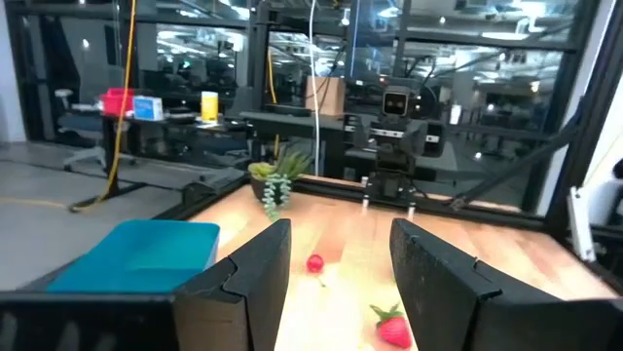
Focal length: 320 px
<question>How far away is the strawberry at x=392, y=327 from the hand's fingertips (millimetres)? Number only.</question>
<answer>272</answer>
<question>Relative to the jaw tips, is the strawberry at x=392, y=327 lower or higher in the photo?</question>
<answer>lower</answer>
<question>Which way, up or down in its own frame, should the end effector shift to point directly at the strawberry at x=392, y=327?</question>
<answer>down</answer>
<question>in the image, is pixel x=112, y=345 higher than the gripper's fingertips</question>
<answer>no</answer>
